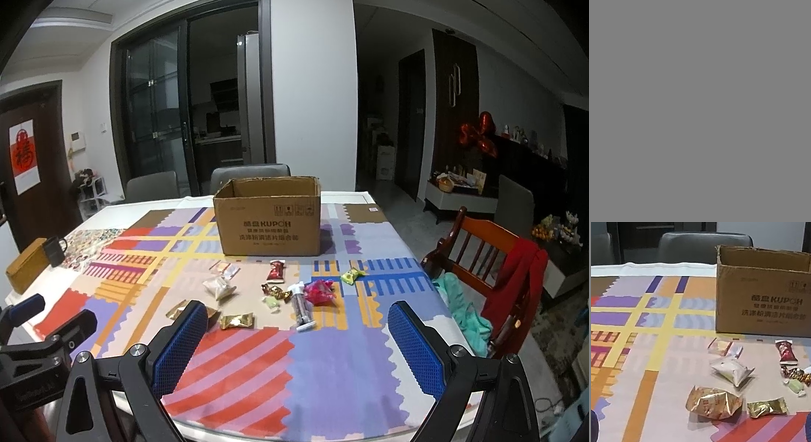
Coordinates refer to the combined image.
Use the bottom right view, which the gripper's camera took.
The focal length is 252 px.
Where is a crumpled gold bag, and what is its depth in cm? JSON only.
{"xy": [715, 403], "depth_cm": 33.2}
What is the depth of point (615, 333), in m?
0.527
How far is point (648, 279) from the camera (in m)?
0.785
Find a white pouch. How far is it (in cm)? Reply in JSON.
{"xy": [731, 372], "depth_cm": 39.7}
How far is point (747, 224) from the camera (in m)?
1.473
